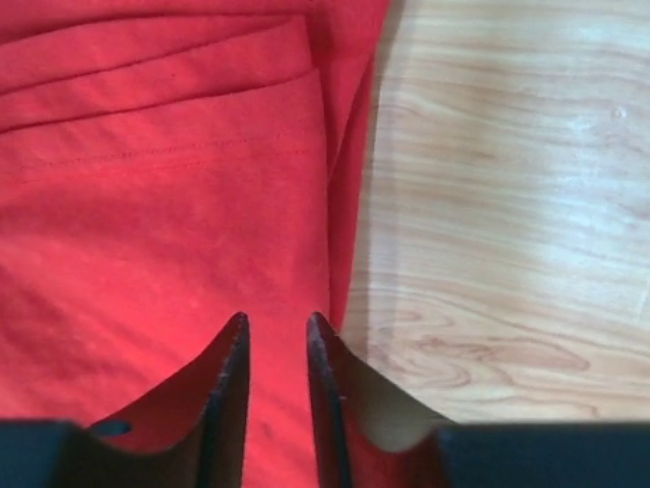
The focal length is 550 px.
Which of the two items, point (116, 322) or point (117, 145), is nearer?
point (117, 145)

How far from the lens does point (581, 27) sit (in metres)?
0.14

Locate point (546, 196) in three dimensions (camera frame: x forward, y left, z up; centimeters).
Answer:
(16.3, -6.4, 1.4)

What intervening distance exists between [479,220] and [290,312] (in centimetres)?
6.6

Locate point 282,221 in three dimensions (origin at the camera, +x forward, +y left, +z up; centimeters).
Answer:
(16.5, 1.3, 0.7)

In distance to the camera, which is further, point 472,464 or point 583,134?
point 583,134

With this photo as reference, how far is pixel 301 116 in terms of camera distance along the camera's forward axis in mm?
153

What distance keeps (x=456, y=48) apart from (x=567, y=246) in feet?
0.22

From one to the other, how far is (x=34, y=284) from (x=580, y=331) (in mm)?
195

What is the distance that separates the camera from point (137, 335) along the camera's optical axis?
0.661 feet

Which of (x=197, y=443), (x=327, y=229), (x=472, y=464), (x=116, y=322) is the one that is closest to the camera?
(x=472, y=464)

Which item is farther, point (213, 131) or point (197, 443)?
point (213, 131)

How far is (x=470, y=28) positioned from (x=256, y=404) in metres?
0.14

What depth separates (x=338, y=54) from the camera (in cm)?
15.1

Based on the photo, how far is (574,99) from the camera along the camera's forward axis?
151mm

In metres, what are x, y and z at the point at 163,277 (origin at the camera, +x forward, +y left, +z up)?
(0.178, 0.054, -0.011)

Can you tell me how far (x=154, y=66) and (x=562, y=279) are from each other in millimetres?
139

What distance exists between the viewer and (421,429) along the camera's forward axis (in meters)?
0.07

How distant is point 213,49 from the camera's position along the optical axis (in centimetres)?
15.4

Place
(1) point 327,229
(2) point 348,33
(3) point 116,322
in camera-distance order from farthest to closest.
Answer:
(3) point 116,322
(1) point 327,229
(2) point 348,33

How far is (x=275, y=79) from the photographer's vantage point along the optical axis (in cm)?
15.3

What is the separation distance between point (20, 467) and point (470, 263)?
0.526ft

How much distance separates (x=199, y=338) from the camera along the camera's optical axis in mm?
190
